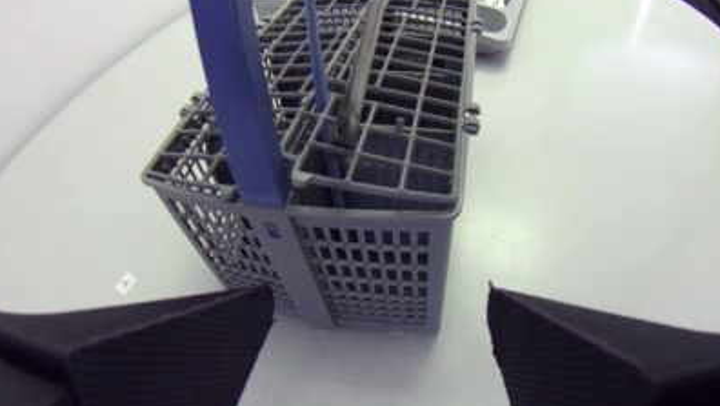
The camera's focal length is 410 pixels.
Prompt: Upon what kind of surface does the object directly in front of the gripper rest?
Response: It rests on a smooth white surface.

Prompt: How far from the surface at (442,168) is the surface at (119,124)? In inches, please. Answer in a sentence.
Response: My estimate is 17.0 in.

Prompt: If I'm looking through this camera, how far away is the blue handle at (240,66)? In inches, please. Answer in a sentence.
Response: It's 4.6 in away.

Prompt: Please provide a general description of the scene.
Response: A grey plastic cutlery basket with a gridded lid and a blue upright handle stands on a white surface. Slender utensils protrude through the lid, and part of another light grey object is visible behind the basket. The dark jaws of a gripper appear at the lower left and lower right edges of the view.

Prompt: What is the distance between the camera and the surface at (688,283)? In inches, please. Answer in a sentence.
Response: The depth is 8.9 in.

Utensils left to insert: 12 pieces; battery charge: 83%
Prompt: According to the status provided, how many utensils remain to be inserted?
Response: There are 12 pieces left to insert.

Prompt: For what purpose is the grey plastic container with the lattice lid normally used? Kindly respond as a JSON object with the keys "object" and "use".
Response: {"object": "cutlery basket", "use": "holding cutlery upright while it is washed in a dishwasher"}

Prompt: Depth of the surface at (508,40) from the viewer? In inches, please. Answer in a sentence.
Response: It's roughly 15.8 in from the lens.

